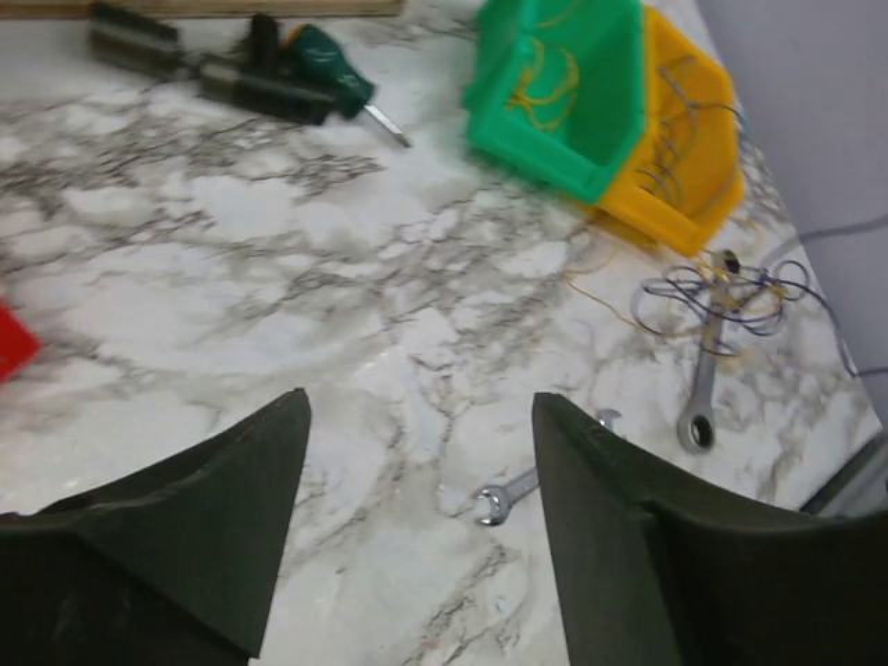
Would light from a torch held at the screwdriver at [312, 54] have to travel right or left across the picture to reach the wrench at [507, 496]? right
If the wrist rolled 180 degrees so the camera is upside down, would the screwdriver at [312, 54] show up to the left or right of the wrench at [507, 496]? right
